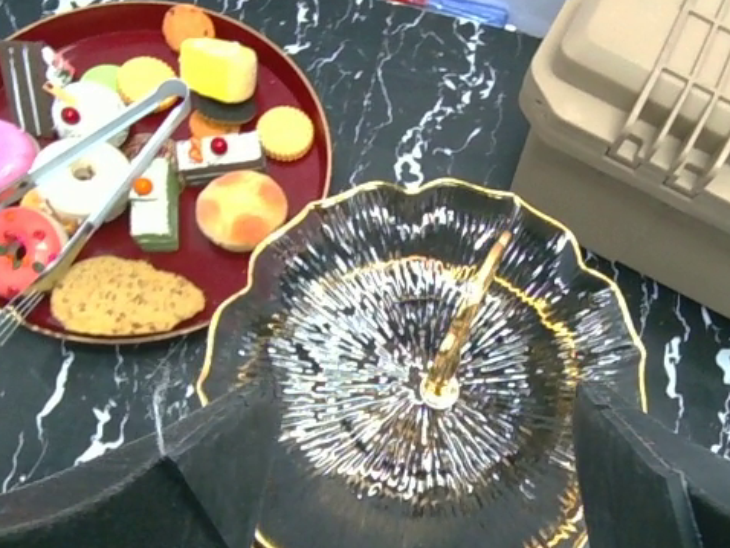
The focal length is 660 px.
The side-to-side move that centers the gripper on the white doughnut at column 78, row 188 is 264 mm left.
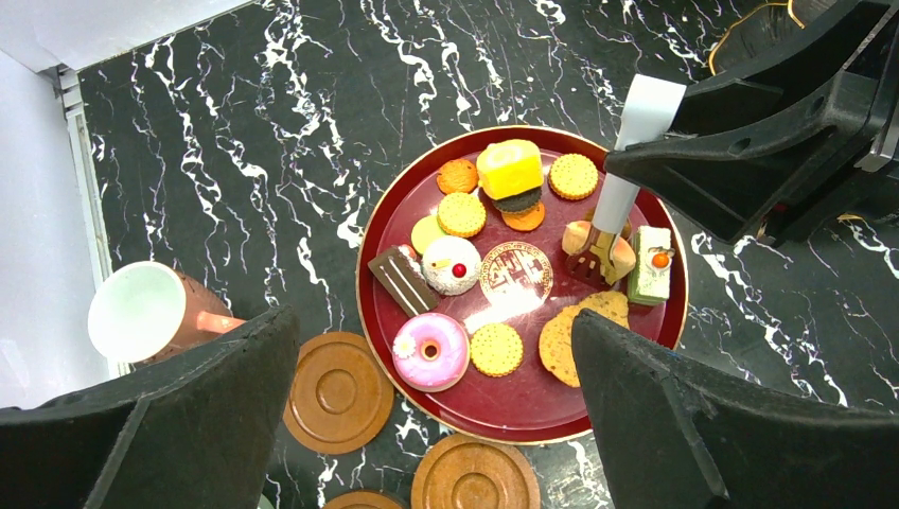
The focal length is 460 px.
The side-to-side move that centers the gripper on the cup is 226 mm left.
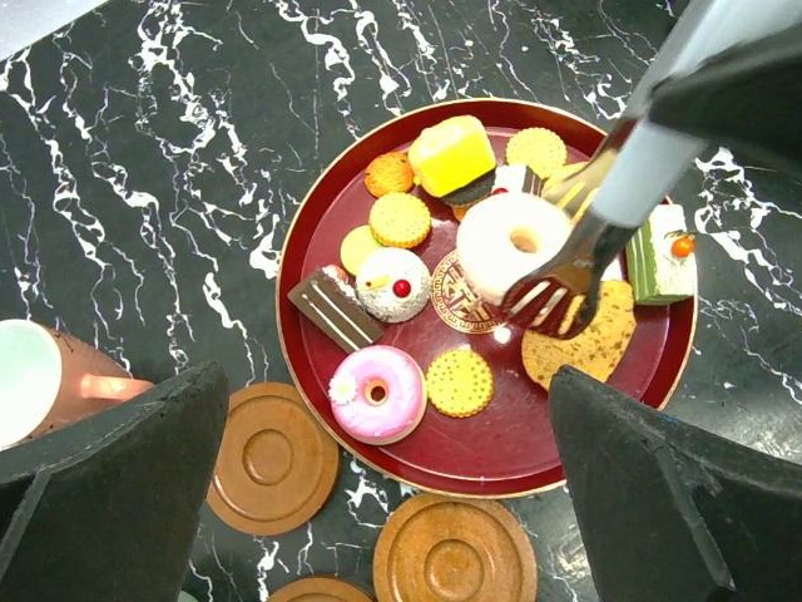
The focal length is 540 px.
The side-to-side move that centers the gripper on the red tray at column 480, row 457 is 63 mm right.
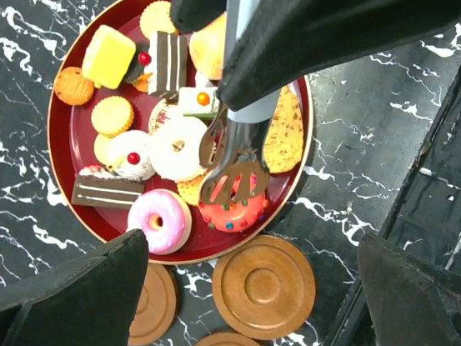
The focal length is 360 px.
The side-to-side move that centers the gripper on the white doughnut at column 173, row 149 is 83 mm left.
